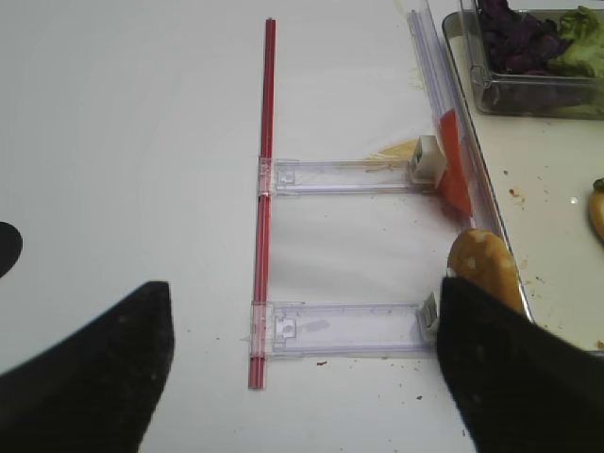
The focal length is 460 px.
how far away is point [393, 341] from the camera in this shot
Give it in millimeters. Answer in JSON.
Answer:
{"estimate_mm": 326}
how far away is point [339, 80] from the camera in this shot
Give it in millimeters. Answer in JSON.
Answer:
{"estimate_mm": 476}
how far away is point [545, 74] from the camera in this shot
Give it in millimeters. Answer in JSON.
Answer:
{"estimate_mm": 450}
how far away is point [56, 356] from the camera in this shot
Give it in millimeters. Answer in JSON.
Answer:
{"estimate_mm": 81}
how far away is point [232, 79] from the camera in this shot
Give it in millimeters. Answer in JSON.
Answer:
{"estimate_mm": 477}
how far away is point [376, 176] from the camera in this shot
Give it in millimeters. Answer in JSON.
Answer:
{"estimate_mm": 408}
